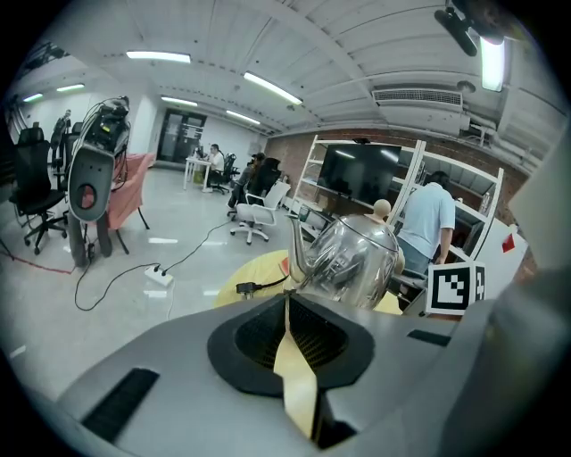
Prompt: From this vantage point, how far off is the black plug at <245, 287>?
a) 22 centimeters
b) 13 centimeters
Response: a

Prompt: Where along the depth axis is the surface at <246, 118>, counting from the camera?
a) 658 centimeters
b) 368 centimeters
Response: b

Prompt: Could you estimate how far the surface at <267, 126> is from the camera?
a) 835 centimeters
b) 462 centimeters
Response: b

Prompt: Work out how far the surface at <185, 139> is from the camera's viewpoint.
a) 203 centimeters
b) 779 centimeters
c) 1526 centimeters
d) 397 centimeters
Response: d

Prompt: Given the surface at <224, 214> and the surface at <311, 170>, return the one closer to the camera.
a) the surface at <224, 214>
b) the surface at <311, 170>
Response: a

